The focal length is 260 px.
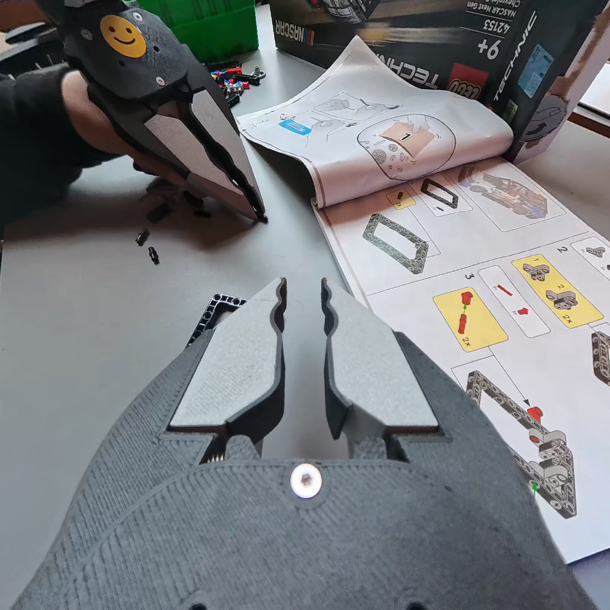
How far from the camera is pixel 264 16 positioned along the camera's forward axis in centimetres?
53.3

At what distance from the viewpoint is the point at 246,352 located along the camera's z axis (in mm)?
85

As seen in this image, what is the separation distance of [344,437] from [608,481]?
12.8cm

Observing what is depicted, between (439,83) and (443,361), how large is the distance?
314 millimetres

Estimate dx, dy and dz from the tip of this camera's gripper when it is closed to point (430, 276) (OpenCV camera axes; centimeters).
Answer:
(9.4, -0.7, 3.8)

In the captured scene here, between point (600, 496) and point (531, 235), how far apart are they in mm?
170

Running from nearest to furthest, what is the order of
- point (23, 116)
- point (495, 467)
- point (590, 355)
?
1. point (495, 467)
2. point (590, 355)
3. point (23, 116)

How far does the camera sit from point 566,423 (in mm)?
139

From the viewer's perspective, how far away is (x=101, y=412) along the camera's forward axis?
0.167m

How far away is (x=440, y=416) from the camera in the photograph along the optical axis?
66mm

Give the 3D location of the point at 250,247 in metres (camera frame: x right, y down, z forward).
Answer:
(-0.048, -0.050, 0.226)

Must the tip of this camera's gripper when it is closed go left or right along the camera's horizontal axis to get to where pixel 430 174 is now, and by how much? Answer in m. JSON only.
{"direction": "right", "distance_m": 0.120}

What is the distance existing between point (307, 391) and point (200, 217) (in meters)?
0.197

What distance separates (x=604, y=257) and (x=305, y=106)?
34.2 cm

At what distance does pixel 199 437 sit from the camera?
0.201 ft

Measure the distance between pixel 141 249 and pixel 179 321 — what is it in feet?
0.309

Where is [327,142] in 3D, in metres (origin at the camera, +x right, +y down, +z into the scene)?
(0.021, -0.151, 0.238)

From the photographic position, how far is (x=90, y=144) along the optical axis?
0.225 meters

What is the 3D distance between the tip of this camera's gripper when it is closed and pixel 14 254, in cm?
30.0

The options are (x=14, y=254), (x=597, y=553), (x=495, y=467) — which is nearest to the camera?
(x=495, y=467)

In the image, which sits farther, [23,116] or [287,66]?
[287,66]

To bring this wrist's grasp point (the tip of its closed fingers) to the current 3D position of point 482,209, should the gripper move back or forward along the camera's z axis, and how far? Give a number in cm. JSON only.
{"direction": "forward", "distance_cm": 6.5}

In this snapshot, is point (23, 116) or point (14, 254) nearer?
point (23, 116)

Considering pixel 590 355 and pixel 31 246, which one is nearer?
pixel 590 355

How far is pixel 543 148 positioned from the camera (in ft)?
0.745

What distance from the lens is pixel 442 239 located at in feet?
0.677

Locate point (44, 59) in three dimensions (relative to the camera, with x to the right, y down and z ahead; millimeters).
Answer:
(-737, -697, 725)
